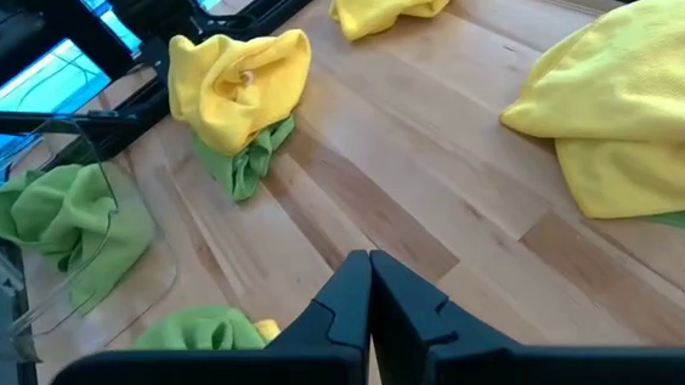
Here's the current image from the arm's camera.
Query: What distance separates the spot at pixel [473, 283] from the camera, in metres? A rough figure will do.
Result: It's roughly 0.32 metres from the lens.
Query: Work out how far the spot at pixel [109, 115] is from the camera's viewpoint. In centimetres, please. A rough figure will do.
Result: The spot at pixel [109, 115] sits about 54 centimetres away.
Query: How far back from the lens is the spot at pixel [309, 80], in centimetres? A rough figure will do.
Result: Depth: 52 centimetres.
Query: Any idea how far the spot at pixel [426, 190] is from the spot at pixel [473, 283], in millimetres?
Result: It's about 99 millimetres.
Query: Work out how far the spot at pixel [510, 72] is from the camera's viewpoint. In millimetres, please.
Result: Roughly 417 millimetres.
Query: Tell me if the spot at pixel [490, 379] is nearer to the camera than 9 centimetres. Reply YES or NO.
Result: YES
